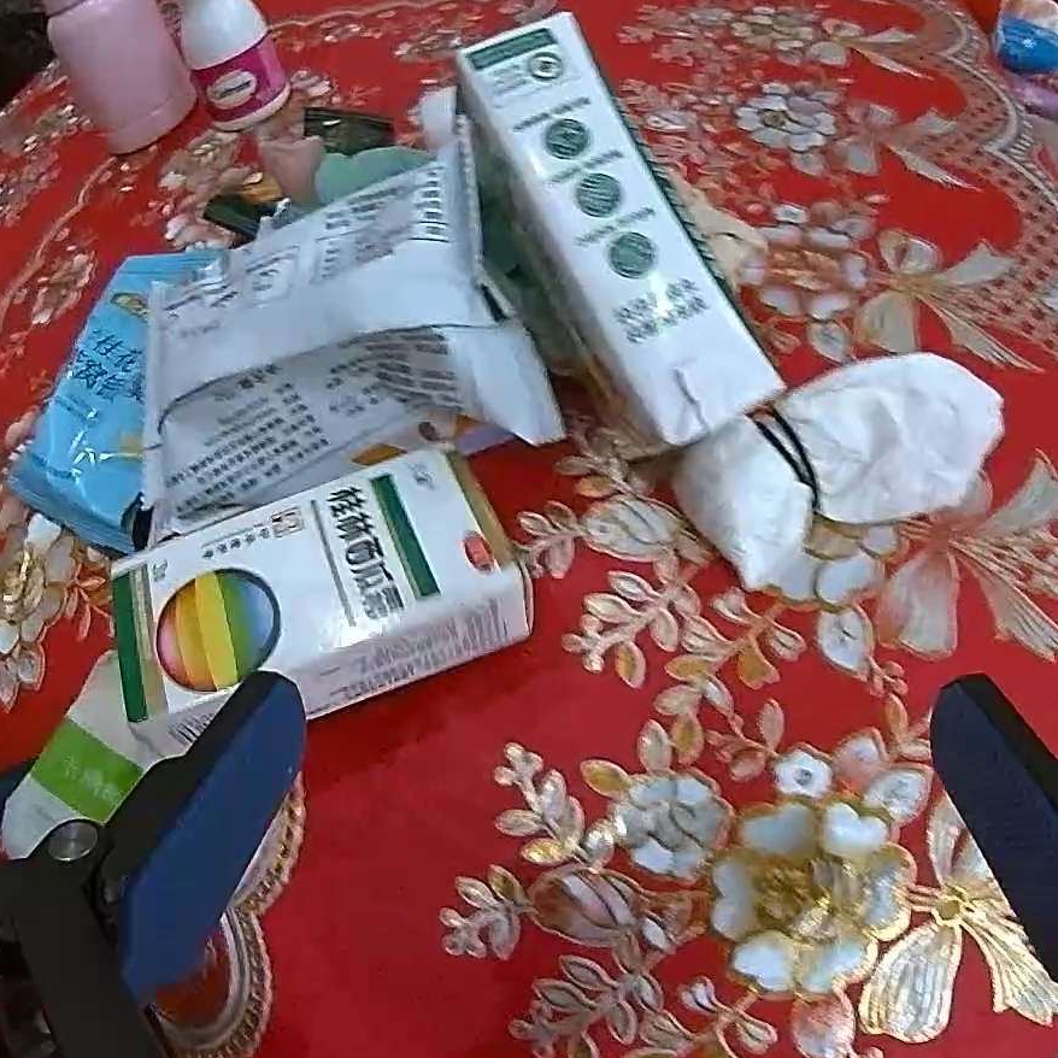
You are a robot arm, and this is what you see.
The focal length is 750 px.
Which of the torn grey mailer or the white pill bottle located at column 234, row 50 could the wrist camera touch with a shorter straight move?
A) the torn grey mailer B) the white pill bottle
Answer: A
If a pan meant to centre the torn grey mailer went the wrong way, which edge of the view would the torn grey mailer drift toward, right or left?
A) right B) left
Answer: B
To line the torn grey mailer up vertically with the pink bottle located at column 113, row 25 in the picture, must the torn grey mailer slide to the left?
A) yes B) no
Answer: A
If the pink bottle located at column 113, row 25 and the torn grey mailer were slid sideways until both sat on one line of sight from the camera, which would block the view of the other, the torn grey mailer or the pink bottle located at column 113, row 25?
A) the pink bottle B) the torn grey mailer
Answer: B
To push the blue snack bag located at column 83, row 399 off the farther of the photo's left and right edges, which side of it do I poke, left or right?
A) left B) right
Answer: A
Going from the bottom of the image toward the top, which do you get to later: the torn grey mailer or the white pill bottle located at column 234, row 50?
A) the torn grey mailer B) the white pill bottle
Answer: B
